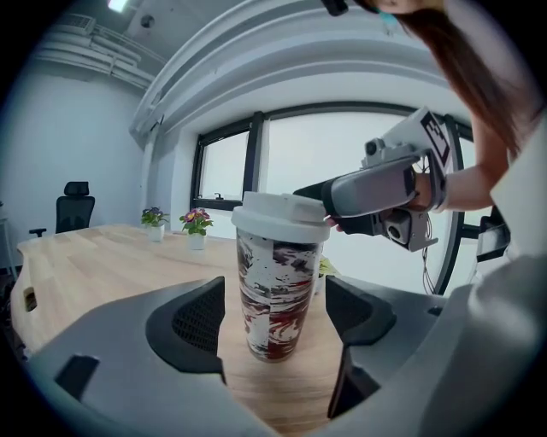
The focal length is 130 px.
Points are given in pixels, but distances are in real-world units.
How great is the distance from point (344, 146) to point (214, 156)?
4.471 feet

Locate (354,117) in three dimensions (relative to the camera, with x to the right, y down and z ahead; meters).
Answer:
(0.613, -0.772, 0.759)

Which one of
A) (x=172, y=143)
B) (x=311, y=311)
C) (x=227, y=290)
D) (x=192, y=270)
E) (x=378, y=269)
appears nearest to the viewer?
(x=311, y=311)

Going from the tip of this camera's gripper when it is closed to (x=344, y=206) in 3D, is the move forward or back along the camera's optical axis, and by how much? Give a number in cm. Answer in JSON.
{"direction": "back", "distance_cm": 4.5}

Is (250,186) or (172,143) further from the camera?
(172,143)

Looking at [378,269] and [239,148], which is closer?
[378,269]

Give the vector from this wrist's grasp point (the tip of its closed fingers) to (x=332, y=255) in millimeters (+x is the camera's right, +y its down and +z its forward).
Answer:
(425, 242, 791)

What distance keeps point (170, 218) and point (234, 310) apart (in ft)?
5.145

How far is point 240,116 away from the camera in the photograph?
107.3 cm

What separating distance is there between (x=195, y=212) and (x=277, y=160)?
0.851 meters

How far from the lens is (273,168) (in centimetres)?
108.8

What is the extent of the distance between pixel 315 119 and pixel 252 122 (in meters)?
0.573

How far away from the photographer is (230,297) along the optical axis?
0.222 m

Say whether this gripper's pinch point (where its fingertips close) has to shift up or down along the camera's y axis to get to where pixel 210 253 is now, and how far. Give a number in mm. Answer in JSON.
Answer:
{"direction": "down", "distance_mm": 79}

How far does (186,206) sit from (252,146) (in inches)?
43.35

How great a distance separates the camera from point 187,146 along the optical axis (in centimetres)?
128.9

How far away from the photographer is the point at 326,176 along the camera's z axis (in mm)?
902

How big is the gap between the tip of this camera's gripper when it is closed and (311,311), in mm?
165

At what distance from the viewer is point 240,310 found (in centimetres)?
19.6

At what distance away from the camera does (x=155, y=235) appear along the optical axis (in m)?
0.441

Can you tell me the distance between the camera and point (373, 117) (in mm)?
691

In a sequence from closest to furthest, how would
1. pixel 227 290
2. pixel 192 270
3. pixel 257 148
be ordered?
pixel 227 290 < pixel 192 270 < pixel 257 148

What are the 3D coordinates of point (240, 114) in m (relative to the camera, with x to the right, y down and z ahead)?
(-0.339, -0.999, 1.046)

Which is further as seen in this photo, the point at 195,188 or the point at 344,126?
the point at 195,188

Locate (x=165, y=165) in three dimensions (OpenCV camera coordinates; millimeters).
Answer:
(-1467, -688, 1346)

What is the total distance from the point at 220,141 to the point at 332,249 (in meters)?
1.601

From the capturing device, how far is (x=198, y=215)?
1.413 feet
